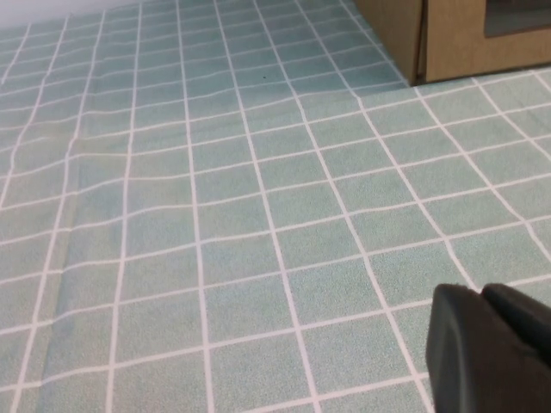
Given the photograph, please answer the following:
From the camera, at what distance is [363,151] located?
35.6cm

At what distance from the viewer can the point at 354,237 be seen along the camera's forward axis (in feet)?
0.983

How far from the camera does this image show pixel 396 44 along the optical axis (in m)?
0.427

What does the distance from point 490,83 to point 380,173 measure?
13.5 centimetres

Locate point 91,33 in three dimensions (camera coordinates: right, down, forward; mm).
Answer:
(-189, -191, 559)

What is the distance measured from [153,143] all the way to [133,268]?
0.124 m

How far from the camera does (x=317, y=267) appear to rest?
0.286 m

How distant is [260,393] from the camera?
236mm

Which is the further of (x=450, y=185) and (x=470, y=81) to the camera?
(x=470, y=81)

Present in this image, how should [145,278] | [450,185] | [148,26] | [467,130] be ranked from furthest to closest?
[148,26], [467,130], [450,185], [145,278]

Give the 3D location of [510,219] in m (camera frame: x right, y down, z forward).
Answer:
(0.136, 0.004, 0.297)

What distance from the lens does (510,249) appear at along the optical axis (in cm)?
28.1

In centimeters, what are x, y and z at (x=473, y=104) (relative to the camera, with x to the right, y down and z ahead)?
(14.8, -7.9, 38.2)

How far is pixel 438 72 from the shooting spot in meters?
0.399

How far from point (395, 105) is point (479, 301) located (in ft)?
1.008

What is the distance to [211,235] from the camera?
31.1 centimetres

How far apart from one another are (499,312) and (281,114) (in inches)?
12.44

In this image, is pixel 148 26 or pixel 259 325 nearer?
pixel 259 325

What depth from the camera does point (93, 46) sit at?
53.2cm

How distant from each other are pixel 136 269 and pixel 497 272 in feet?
0.640

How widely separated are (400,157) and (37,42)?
16.49 inches

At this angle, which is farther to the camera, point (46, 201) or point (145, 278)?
point (46, 201)

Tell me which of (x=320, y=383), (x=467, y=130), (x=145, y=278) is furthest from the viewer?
(x=467, y=130)
